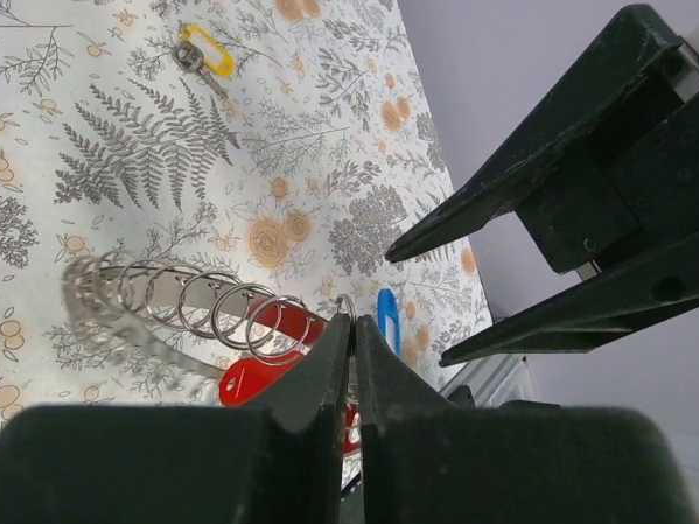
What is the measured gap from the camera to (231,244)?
375 millimetres

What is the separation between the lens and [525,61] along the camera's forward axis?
642mm

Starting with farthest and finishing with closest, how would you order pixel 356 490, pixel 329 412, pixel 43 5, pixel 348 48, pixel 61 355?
pixel 348 48, pixel 356 490, pixel 43 5, pixel 61 355, pixel 329 412

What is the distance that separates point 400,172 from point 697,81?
1.465 ft

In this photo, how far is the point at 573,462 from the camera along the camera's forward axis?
32 millimetres

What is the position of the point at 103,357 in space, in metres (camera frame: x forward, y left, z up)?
(0.288, 0.155, -0.061)

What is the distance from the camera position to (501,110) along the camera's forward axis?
2.228ft

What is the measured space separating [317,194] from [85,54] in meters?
0.222

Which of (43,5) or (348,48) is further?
(348,48)

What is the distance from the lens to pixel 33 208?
275mm

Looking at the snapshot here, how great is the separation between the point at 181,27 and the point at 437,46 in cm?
45.5

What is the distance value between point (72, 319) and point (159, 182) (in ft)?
0.374

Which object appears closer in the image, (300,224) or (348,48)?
(300,224)

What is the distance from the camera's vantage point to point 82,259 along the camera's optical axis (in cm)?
29.0

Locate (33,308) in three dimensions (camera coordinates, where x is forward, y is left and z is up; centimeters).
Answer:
(26.6, 18.4, -2.7)

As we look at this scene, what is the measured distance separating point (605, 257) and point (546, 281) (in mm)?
566

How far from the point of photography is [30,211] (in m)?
0.274

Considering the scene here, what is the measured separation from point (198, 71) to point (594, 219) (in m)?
0.332

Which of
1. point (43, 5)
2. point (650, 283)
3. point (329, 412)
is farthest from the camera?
point (43, 5)

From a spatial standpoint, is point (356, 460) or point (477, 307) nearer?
point (356, 460)

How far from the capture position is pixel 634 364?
66.3 cm

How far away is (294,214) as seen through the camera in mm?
433

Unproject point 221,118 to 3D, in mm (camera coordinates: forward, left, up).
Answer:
(390, 109, 122)
